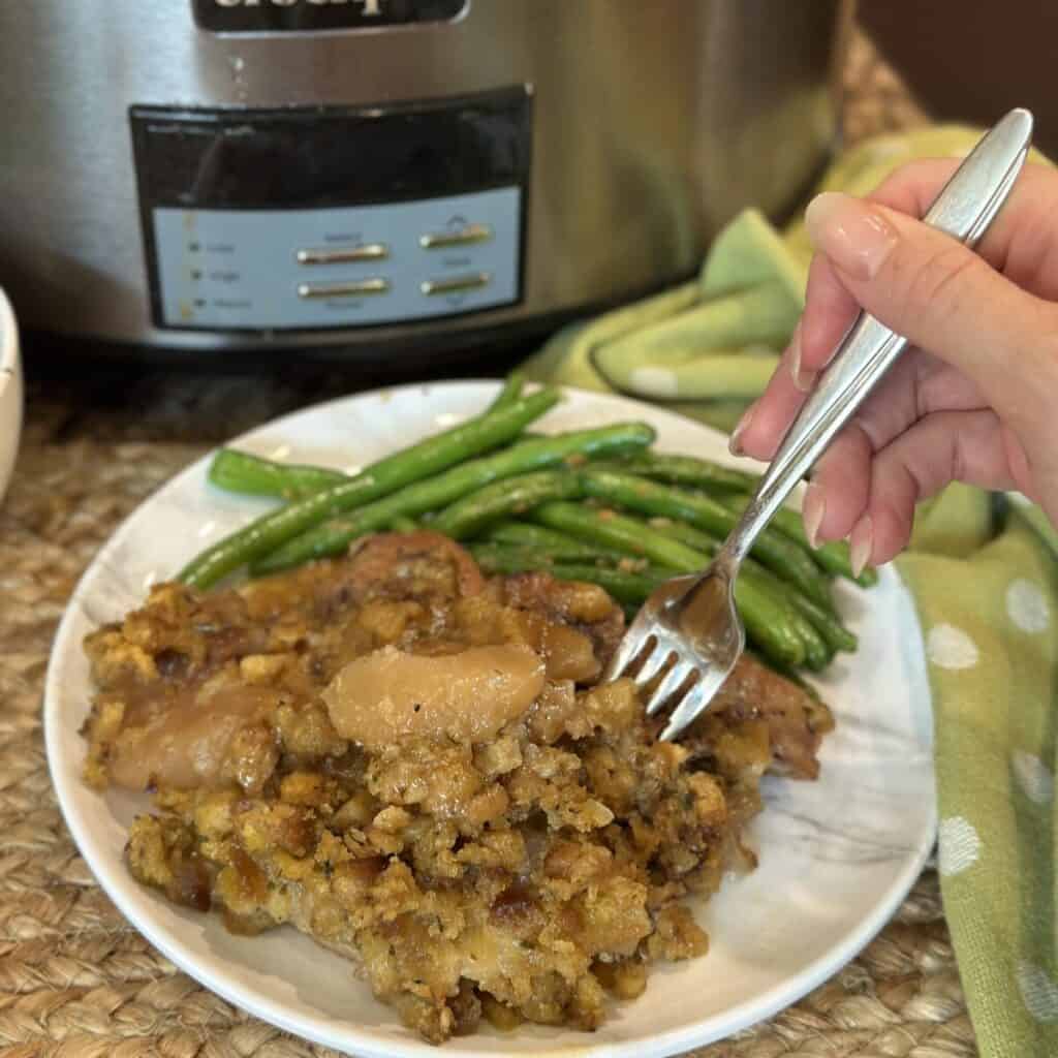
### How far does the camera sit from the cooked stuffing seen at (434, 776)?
About 464 mm.

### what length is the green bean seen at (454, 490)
About 118 mm.

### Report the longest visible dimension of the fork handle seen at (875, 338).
About 125 mm.

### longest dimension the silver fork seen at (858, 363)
About 170 mm.

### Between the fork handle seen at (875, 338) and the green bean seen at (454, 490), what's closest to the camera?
The fork handle.

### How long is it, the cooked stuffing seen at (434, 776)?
About 156 mm.

